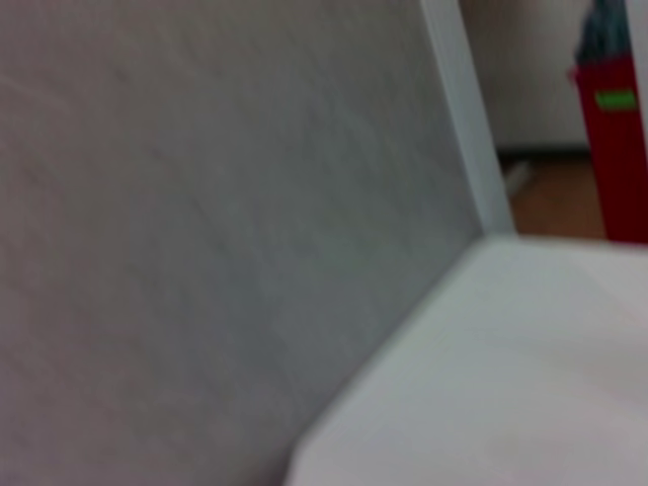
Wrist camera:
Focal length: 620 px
> Depth-wise, the point at x=357, y=366 or the point at x=111, y=303: which comes first? Format: JSON
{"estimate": "point at x=111, y=303"}
> Give me the range from the camera to the point at x=23, y=378. [cm] Format: JSON
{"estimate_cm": 42.3}
> Range to the point at x=514, y=148 in cm? Format: JSON
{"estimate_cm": 244.7}
> is the point at x=582, y=144 further away than 400 centimeters from cam
Format: JSON
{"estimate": false}
> Give me the depth of the point at x=162, y=104. [cm] Format: JSON
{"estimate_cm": 49.1}
